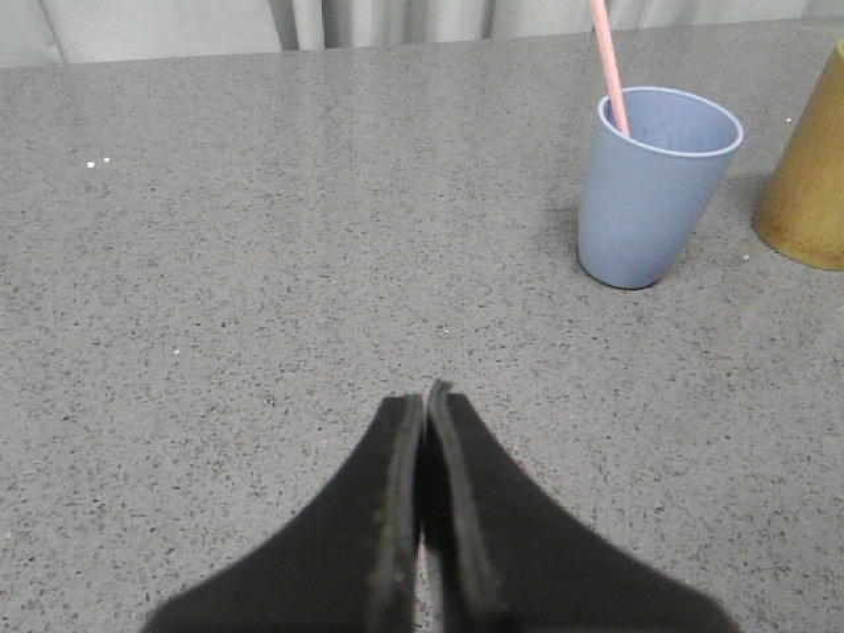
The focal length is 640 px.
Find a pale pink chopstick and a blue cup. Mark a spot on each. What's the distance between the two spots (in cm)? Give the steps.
Pale pink chopstick: pixel (620, 99), depth ≈ 37.2 cm
Blue cup: pixel (652, 181), depth ≈ 34.4 cm
Offset across the image ≈ 5.2 cm
Depth offset = 37.2 - 34.4 = 2.8 cm
Straight-line distance = √(offset across the image² + depth offset²) = √(5.2² + 2.8²) = 5.9 cm
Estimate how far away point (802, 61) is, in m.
0.707
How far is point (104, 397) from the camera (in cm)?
32.5
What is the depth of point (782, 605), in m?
0.270
